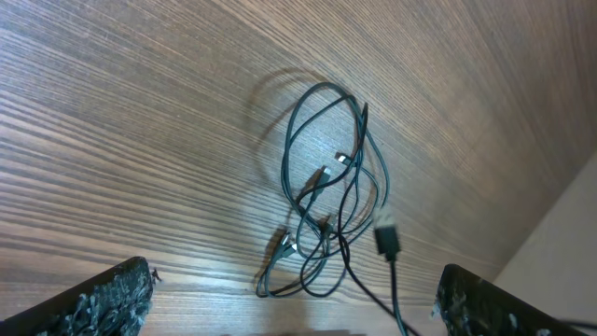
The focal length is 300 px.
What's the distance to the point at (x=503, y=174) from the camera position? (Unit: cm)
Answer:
54.5cm
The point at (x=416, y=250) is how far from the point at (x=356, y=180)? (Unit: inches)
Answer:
9.2in
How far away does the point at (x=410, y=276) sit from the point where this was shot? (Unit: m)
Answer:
0.553m
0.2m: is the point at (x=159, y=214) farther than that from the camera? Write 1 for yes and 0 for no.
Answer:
1
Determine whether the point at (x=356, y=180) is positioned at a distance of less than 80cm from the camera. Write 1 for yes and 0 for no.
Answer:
1
